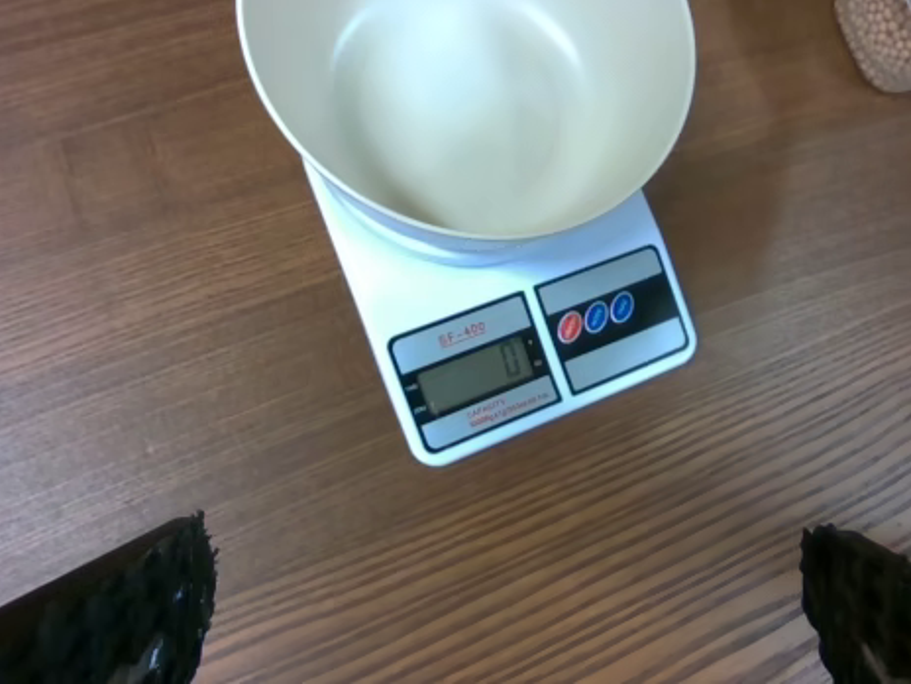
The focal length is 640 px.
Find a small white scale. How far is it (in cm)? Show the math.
Pixel: (515, 339)
Edge pixels: (363, 321), (652, 214)
Apparent size = √((652 - 363)² + (321 - 214)²) = 308 px
True size ≈ 15.0 cm
Depth = focal length · true size / apparent size = 640 · 15.0 / 308 = 31.2 cm
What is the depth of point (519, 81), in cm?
29.7
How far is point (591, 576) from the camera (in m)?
0.306
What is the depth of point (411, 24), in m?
0.286
